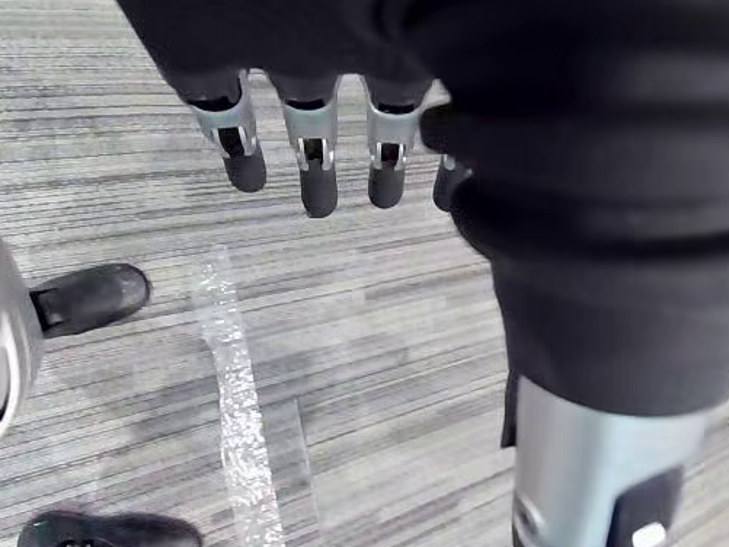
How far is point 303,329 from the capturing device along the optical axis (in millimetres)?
612

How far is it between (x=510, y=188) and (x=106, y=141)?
585 millimetres

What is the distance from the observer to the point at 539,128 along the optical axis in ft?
0.201

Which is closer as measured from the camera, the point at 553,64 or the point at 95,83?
the point at 553,64

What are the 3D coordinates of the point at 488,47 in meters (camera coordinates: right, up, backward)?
(0.017, 0.031, -0.060)

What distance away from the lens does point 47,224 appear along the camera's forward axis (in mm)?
503

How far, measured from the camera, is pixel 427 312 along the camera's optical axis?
695 mm

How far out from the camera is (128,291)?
479mm

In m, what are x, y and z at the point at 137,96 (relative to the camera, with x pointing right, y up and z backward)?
(-0.280, 0.218, -0.545)

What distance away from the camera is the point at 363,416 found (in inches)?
25.32

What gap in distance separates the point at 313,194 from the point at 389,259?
48.3cm

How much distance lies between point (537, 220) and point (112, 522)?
62.0 centimetres

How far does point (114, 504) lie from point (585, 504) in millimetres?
598

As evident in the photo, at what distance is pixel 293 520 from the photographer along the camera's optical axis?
601 millimetres

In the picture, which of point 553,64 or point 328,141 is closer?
point 553,64

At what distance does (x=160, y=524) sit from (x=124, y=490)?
58mm

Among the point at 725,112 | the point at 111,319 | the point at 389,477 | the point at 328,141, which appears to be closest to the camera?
the point at 725,112

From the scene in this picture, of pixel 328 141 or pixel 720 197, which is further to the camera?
pixel 328 141

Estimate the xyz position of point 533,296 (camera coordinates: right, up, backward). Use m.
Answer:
(0.028, -0.004, -0.074)

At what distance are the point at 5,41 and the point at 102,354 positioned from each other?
37.2cm

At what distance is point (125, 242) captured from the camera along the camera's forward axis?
53.2 centimetres

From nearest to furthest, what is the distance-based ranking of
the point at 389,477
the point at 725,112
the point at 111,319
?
the point at 725,112
the point at 111,319
the point at 389,477

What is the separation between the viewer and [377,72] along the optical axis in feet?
0.308
